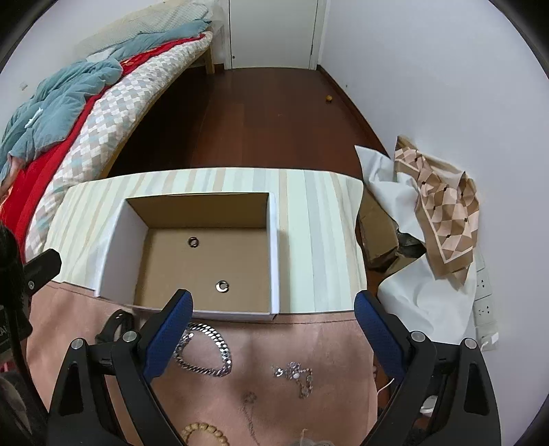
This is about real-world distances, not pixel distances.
<question>Tell me how far it is between the spot at pixel 242,289 and the spot at pixel 290,80.</question>
<answer>~188.9 centimeters</answer>
<question>Roughly how far is the spot at pixel 312,206 from the spot at pixel 209,214 in the actual scene?</question>
<answer>~14.1 centimeters</answer>
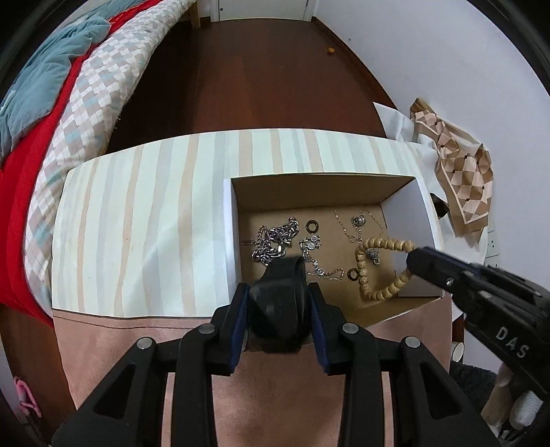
<question>Tell me how far it is between the spot at pixel 367,166 and the spot at pixel 177,308.</question>
<answer>~27.7 centimeters</answer>
<question>Roughly how far is the spot at pixel 109,285 from the spot at pixel 371,140 in the actual scene?</question>
<answer>~38.8 centimeters</answer>
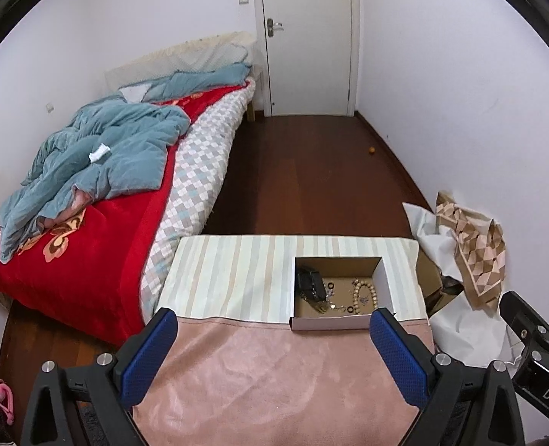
<question>Tell me how far it is between the spot at pixel 345,299 and the spot at pixel 410,356.</question>
<answer>~39.0 centimeters</answer>
<question>Roughly how far is the spot at pixel 255,56 from the spot at pixel 89,193 in the actual scene?</question>
<answer>~182.5 centimeters</answer>
